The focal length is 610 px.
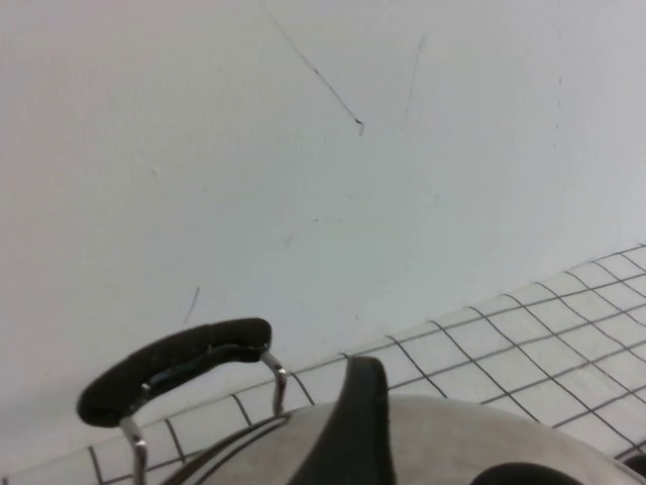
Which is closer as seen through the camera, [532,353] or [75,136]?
[75,136]

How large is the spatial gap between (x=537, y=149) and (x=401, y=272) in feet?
0.49

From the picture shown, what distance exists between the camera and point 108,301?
34.7 centimetres

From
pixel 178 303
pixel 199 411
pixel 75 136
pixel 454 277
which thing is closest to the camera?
pixel 75 136

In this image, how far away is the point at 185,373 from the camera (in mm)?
258

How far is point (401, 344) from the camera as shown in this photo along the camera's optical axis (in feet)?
1.90

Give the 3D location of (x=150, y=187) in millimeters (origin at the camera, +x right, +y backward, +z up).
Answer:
(-89, -326, 34)

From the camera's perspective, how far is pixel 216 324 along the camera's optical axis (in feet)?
0.93

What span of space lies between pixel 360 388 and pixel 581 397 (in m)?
0.51

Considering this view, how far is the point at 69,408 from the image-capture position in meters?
0.37

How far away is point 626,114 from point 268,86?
1.171 ft

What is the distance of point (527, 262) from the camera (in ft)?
1.93

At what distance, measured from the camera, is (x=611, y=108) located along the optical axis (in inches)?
20.37

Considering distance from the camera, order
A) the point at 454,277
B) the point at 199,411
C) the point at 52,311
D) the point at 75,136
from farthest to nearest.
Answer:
the point at 454,277 > the point at 199,411 > the point at 52,311 > the point at 75,136

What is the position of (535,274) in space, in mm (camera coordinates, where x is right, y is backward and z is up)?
(217, -615, -23)

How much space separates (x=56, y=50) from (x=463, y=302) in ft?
1.35

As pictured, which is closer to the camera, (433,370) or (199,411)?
(199,411)

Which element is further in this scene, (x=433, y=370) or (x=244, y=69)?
(x=433, y=370)

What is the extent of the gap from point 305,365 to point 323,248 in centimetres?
11.8

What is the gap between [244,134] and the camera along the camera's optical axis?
13.41 inches

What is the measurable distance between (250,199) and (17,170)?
127 mm

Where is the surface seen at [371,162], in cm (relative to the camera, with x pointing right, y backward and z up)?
(3.5, -40.3, 5.9)

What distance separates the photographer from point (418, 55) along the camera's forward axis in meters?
0.38
